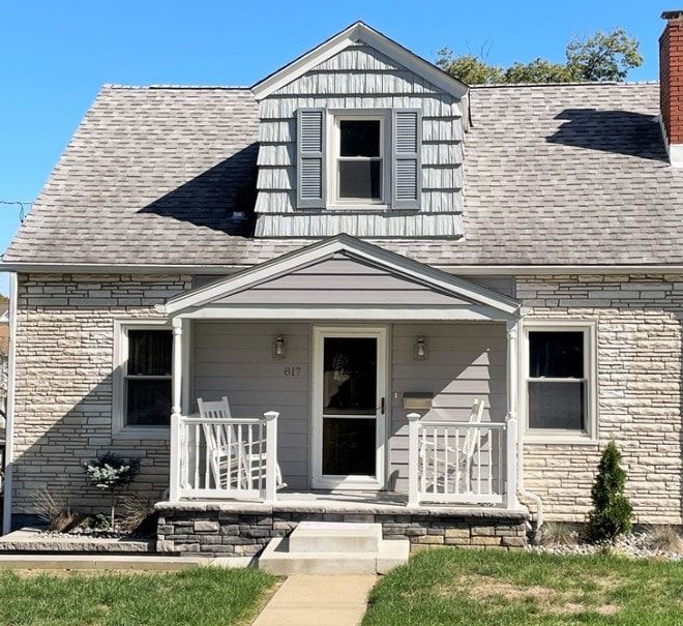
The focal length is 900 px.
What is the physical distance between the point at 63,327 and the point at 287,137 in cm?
381

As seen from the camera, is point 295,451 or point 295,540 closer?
point 295,540

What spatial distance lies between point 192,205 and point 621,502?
264 inches

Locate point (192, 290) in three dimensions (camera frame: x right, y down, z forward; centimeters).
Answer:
(-176, -27, 1070)

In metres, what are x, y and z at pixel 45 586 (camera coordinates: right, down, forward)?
(-2.65, 2.44, 8.16)

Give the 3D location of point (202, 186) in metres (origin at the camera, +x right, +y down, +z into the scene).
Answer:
(-1.97, -1.79, 12.75)

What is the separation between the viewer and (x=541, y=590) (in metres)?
7.87

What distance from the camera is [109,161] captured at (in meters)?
13.2

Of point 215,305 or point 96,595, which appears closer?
point 96,595

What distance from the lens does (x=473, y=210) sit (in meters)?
12.1

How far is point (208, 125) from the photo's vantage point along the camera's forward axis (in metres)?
14.0

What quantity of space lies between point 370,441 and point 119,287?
376 centimetres

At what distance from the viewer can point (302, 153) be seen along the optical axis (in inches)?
464

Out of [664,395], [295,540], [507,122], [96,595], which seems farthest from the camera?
[507,122]

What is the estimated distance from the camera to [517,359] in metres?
11.1

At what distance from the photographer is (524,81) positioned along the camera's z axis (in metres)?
29.1

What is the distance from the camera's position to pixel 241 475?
34.7 ft

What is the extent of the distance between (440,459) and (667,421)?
9.14 feet

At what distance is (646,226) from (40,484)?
8.36 metres

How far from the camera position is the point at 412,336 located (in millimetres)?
11231

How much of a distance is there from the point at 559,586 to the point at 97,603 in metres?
3.96

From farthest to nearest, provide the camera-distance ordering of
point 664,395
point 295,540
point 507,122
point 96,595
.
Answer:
point 507,122 > point 664,395 > point 295,540 > point 96,595
